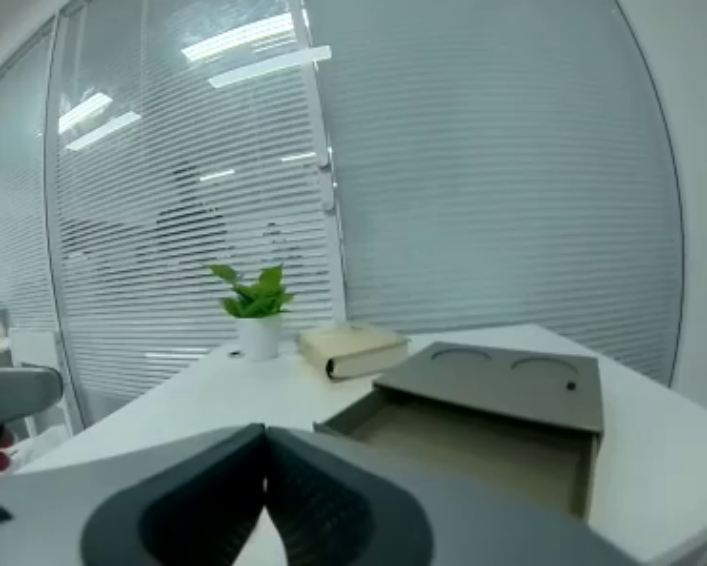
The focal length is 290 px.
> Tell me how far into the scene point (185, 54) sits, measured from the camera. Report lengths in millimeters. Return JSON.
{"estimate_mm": 641}
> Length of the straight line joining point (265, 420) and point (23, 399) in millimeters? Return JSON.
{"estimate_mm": 287}
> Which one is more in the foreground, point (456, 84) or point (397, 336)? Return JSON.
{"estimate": "point (397, 336)"}
